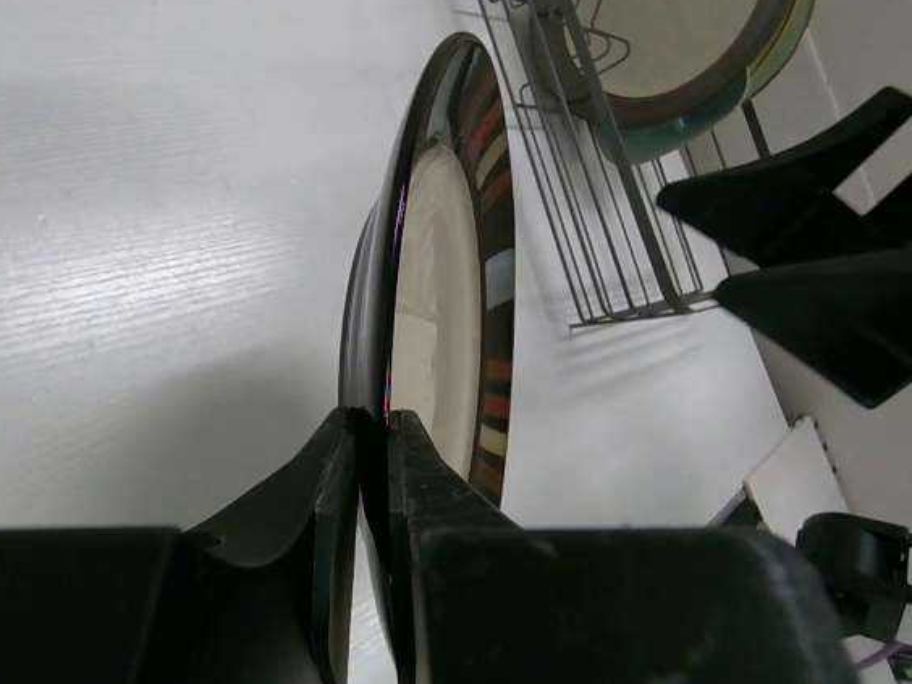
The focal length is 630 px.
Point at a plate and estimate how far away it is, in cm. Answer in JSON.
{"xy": [683, 21], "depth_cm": 52.5}
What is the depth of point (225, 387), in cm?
34.7
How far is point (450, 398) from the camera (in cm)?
26.4
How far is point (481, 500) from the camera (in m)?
0.09
